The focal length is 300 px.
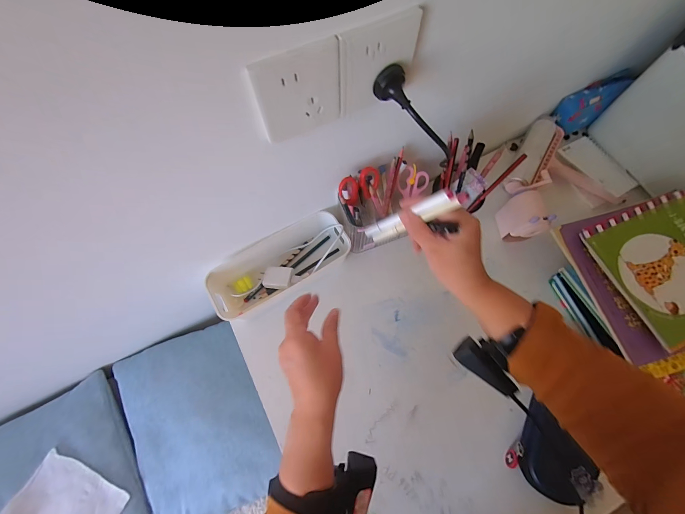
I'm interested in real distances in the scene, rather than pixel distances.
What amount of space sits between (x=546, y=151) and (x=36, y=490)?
1.215 metres

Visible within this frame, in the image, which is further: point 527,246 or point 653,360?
point 527,246

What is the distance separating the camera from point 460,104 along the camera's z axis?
1.266m

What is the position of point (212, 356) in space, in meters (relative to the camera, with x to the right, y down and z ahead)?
(-0.276, 0.210, 0.631)

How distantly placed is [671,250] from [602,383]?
36.4 centimetres

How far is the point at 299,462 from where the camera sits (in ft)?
0.925

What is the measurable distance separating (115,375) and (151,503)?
0.880 feet

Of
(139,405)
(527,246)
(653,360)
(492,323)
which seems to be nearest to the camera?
(492,323)

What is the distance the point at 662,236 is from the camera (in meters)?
0.462

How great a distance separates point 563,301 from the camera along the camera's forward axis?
52.7cm

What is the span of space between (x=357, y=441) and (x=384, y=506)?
0.094 meters

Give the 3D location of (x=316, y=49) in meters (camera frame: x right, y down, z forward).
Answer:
(-0.023, -0.183, 0.263)

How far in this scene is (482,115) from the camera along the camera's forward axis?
1211mm

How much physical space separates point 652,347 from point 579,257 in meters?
0.152

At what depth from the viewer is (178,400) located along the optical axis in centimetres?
60.4

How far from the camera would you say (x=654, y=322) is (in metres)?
0.423

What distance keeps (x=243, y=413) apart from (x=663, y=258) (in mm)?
767

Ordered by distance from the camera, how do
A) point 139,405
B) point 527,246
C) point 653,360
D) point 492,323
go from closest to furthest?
point 492,323
point 653,360
point 527,246
point 139,405

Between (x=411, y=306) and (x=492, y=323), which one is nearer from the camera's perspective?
(x=492, y=323)

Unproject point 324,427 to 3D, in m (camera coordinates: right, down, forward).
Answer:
(-0.018, 0.169, 0.294)

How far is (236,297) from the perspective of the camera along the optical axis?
1.768ft

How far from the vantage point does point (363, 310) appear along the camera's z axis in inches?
21.04
